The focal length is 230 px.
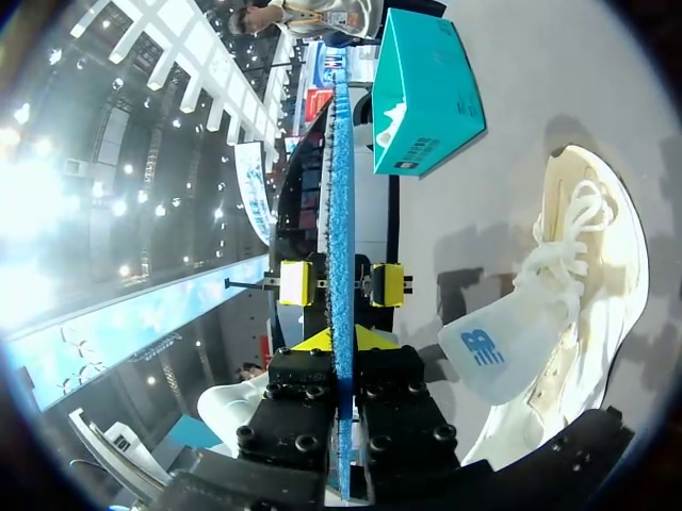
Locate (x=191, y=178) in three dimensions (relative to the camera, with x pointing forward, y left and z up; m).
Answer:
(4.935, 4.224, 1.830)

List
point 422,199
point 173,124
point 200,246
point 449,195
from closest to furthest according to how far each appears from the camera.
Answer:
point 449,195 < point 422,199 < point 173,124 < point 200,246

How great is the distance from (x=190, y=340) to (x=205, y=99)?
276.28 inches

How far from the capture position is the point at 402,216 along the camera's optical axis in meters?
0.86

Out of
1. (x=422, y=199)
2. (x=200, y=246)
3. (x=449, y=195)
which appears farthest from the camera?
(x=200, y=246)

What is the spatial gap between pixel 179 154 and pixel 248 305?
191.70 inches

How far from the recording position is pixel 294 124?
6522 millimetres

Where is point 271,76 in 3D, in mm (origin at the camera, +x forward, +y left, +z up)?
(6351, 2787, 6307)

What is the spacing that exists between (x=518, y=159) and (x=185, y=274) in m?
6.63

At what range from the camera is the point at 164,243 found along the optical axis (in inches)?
168.18

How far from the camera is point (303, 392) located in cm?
6.7

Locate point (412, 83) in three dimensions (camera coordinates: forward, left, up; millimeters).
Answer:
(266, -101, 244)

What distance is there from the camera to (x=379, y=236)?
2.54 meters

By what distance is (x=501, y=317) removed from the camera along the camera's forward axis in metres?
0.10

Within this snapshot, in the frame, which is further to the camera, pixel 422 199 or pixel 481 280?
pixel 422 199

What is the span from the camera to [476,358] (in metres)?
0.09

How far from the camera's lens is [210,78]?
14.644ft

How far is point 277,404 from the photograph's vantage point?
0.06 m

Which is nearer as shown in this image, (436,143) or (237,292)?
(436,143)

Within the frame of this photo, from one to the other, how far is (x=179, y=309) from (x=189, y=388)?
96.45 inches

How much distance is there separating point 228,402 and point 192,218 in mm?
6318

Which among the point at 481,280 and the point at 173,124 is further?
the point at 173,124

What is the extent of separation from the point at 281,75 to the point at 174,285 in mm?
7867
